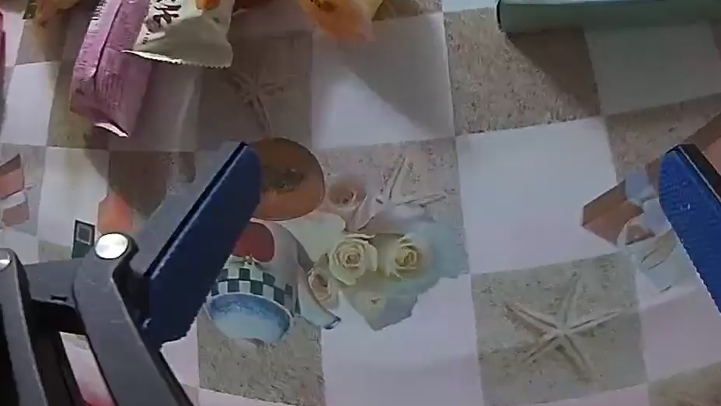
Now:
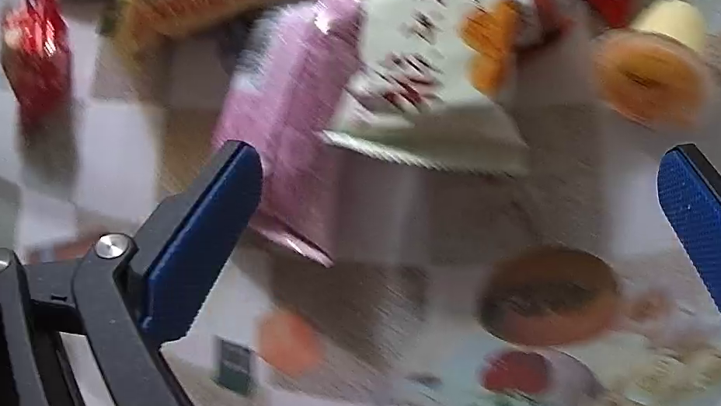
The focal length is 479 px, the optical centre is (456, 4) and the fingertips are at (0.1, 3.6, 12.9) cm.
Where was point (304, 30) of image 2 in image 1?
out of view
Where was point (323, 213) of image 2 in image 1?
[124, 103]
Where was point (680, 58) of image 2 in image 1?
out of view
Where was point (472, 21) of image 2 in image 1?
out of view
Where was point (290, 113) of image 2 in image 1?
[109, 38]
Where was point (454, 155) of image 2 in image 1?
[190, 55]
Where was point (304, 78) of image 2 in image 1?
[120, 16]
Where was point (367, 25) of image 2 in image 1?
out of view
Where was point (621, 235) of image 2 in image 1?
[325, 131]
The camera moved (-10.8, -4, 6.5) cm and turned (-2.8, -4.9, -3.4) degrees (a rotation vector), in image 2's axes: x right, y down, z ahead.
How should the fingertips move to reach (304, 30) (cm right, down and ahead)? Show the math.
Same point in image 1: out of view, so can't triangulate
Depth ≈ 16.8 cm
Right of the camera ≈ -5.5 cm
Down from the camera ≈ 1.0 cm
From the fingertips = (right, down, depth) − fingertips = (-5.5, 1.0, 16.8) − (0.1, 3.6, 12.9) = (-5.6, -2.6, 3.9) cm
Between the fingers? no
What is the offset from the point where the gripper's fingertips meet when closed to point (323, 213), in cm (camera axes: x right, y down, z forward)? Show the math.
Same point in image 1: (124, 103)
Lens distortion: significant, but it mostly cancels in the depth
Corrected for the turn = (124, 103) rotated by (2.8, 4.9, 3.4) degrees = (179, 57)
Shift in y = 57 − 213 = -156 px
Pixels from centre = 57 − 4 = 53 px
Depth = (focal length × move down − pixels from centre × move ahead) / shift = (479 × (-4) − 53 × 6.5) / (-156) = (-1916 − 344.5) / (-156) = -2260.5 / (-156) = 14.5 cm
Right of the camera ≈ -4.4 cm
Down from the camera ≈ 7.0 cm
From the fingertips = (right, down, depth) − fingertips = (-4.4, 7.0, 14.5) − (0.1, 3.6, 12.9) = (-4.5, 3.4, 1.6) cm
Between the fingers? no
